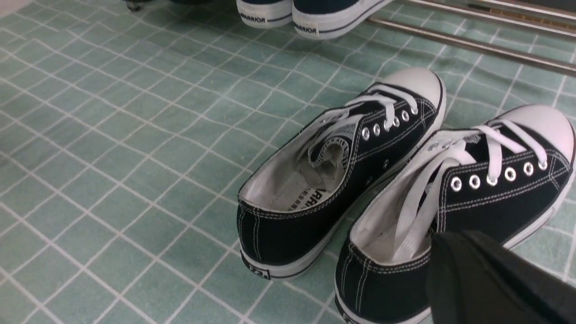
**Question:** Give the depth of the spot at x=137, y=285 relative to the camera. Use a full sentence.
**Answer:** The z-distance from the camera to the spot at x=137, y=285 is 13.2in.

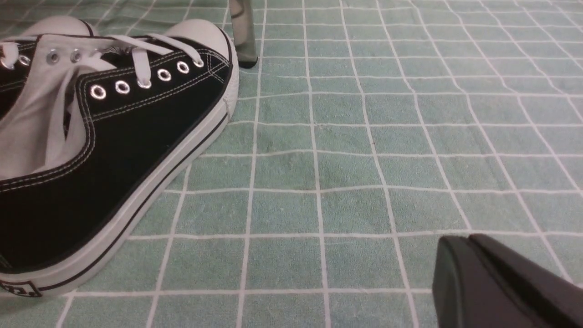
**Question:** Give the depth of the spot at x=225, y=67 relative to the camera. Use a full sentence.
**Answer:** The z-distance from the camera to the spot at x=225, y=67 is 13.5in.

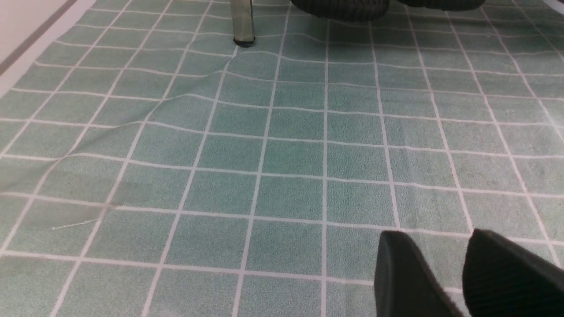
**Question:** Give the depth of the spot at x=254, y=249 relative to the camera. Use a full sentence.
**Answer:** The z-distance from the camera to the spot at x=254, y=249 is 10.8in.

